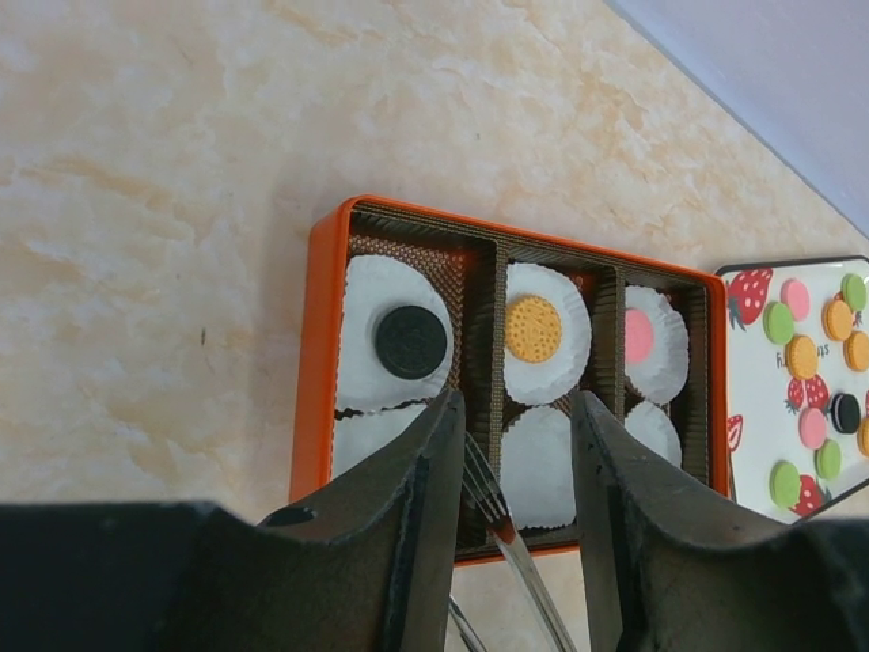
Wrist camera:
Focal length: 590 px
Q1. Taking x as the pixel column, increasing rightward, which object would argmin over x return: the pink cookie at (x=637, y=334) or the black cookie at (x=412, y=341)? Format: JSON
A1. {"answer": "the black cookie"}

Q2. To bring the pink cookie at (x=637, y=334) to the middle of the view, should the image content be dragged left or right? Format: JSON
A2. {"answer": "left"}

